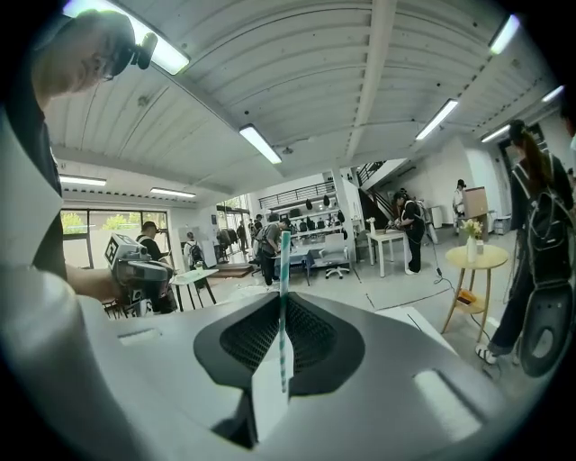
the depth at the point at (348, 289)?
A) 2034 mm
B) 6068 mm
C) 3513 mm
A
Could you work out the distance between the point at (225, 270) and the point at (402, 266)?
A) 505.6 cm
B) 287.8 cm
A
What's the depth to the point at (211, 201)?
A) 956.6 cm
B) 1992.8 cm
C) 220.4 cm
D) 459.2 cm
D
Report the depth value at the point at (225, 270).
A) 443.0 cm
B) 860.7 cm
A
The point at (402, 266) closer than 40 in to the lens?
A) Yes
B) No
B
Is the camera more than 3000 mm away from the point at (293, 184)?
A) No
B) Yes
B
